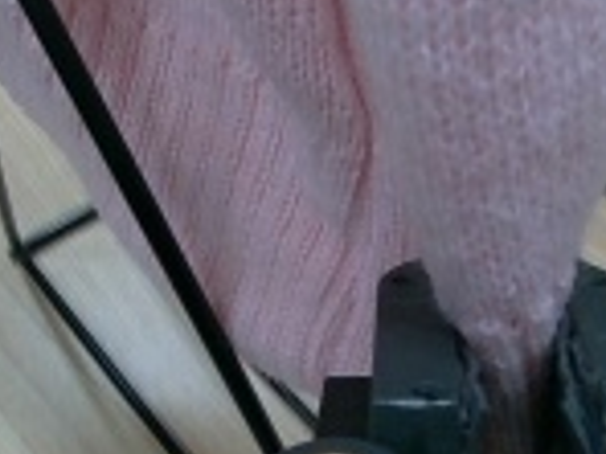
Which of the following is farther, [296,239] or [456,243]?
[296,239]

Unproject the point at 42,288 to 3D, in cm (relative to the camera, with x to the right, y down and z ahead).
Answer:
(-7.5, 1.8, 27.1)

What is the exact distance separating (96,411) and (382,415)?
0.599 feet

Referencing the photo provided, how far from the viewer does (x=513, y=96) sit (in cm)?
7.6

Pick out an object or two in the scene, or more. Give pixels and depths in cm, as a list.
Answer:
- hem (374,30): 7.6 cm

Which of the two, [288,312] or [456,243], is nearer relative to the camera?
[456,243]

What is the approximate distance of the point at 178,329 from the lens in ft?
0.852

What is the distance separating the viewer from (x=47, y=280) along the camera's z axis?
0.896 feet

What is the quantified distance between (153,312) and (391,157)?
0.190 meters

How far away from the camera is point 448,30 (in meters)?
0.074

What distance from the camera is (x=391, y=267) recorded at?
0.120 meters

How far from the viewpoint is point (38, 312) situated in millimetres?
268

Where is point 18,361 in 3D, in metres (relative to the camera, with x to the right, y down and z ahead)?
(-0.078, 0.038, 0.257)

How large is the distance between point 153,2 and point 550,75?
7.0 centimetres

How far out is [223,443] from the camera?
0.774 feet

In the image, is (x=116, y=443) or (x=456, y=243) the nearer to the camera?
(x=456, y=243)

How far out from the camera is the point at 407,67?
76 mm
